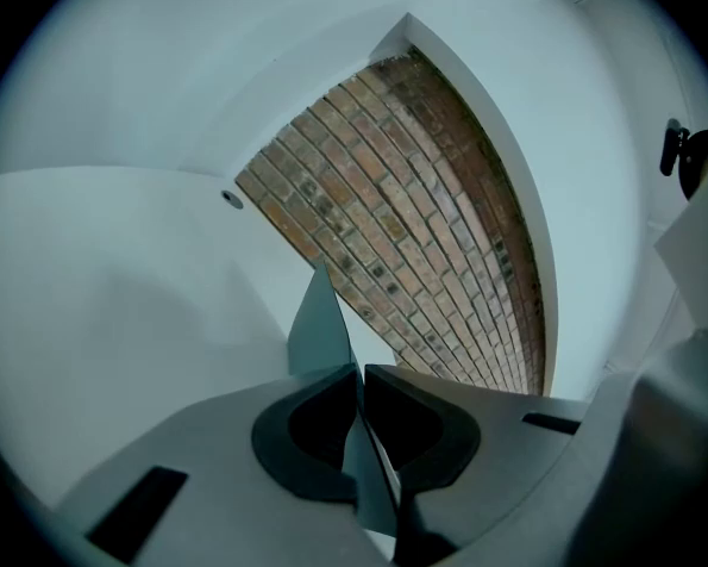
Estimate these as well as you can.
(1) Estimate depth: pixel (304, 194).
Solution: 18.5 inches
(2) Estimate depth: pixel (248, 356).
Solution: 7.5 inches
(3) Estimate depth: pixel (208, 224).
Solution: 10.3 inches
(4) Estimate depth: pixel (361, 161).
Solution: 17.4 inches
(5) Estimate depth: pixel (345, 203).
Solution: 19.0 inches
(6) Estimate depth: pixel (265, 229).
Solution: 17.5 inches
